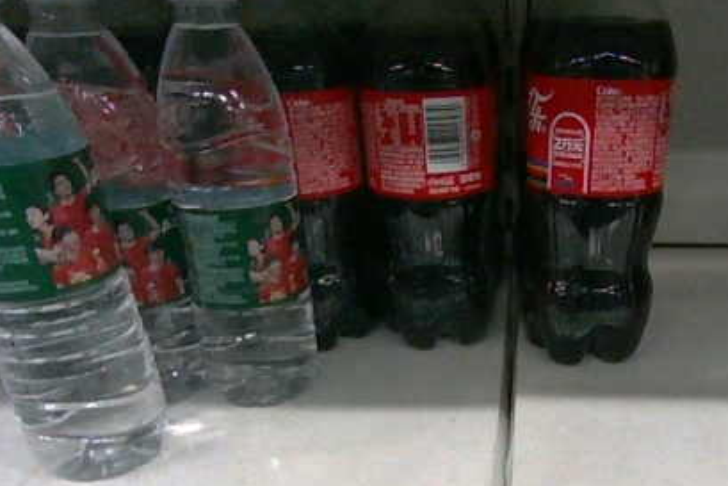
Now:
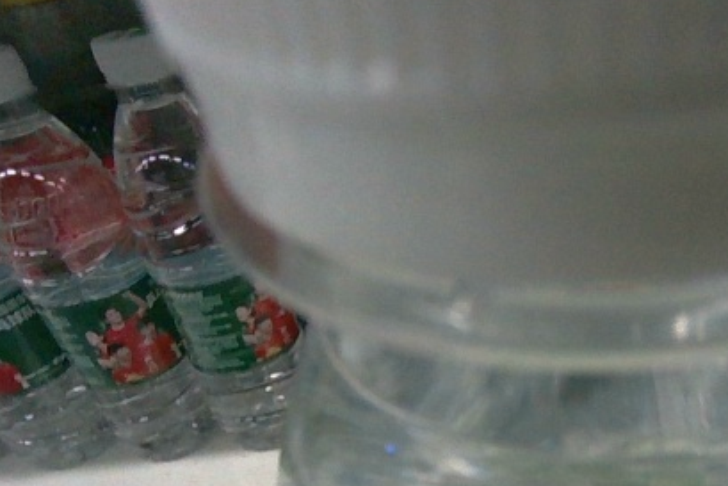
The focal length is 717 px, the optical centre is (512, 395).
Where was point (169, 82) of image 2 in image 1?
[228, 9]
